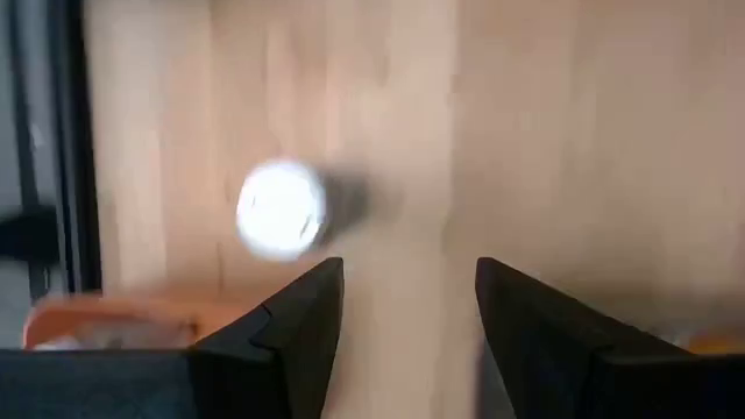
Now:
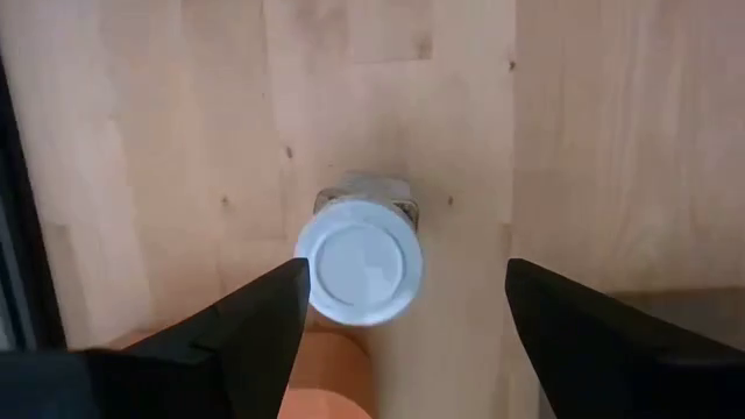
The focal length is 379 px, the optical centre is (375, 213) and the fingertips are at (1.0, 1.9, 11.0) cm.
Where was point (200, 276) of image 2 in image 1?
[204, 249]
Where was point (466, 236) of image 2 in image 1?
[411, 231]
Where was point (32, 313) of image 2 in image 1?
[81, 260]
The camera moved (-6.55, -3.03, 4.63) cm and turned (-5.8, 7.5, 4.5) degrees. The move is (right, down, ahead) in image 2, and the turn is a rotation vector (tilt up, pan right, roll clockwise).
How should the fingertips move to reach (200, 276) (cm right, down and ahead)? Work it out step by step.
Match in image 1: (204, 249)
Lens distortion: small
With the camera's turn undone = (204, 249) rotated by (5.8, -7.5, -4.5) degrees = (144, 228)
Disparity in x = 144 - 200 = -56 px
Pixels from centre = 144 - 375 = -231 px
Depth = (focal length * move right - pixels from centre * move ahead) / disparity = (379 * (-6.55) - (-231) * 4.63) / (-56) = (-2482.45 - (-1069.53)) / (-56) = -1412.92 / (-56) = 25.2 cm
Right of the camera = (x - centre x) * depth / focal length = (200 - 375) * 25.2 / 379 = -11.6 cm
Down from the camera = (y - centre y) * depth / focal length = (276 - 213) * 25.2 / 379 = 4.2 cm
Offset = (right, down, depth) - fingertips = (-11.6, 4.2, 25.2) - (1.0, 1.9, 11.0) = (-12.6, 2.3, 14.2) cm
Between the fingers? no
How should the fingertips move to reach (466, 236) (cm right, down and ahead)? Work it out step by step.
Match in image 1: (411, 231)
Lens distortion: small
With the camera's turn undone = (411, 231) rotated by (5.8, -7.5, -4.5) degrees = (361, 192)
Disparity in x = 361 - 466 = -105 px
Pixels from centre = 361 - 375 = -14 px
Depth = (focal length * move right - pixels from centre * move ahead) / disparity = (379 * (-6.55) - (-14) * 4.63) / (-105) = (-2482.45 - (-64.82)) / (-105) = -2417.63 / (-105) = 23.0 cm
Right of the camera = (x - centre x) * depth / focal length = (466 - 375) * 23.0 / 379 = 5.5 cm
Down from the camera = (y - centre y) * depth / focal length = (236 - 213) * 23.0 / 379 = 1.4 cm
Offset = (right, down, depth) - fingertips = (5.5, 1.4, 23.0) - (1.0, 1.9, 11.0) = (4.5, -0.5, 12.0) cm
Between the fingers? no
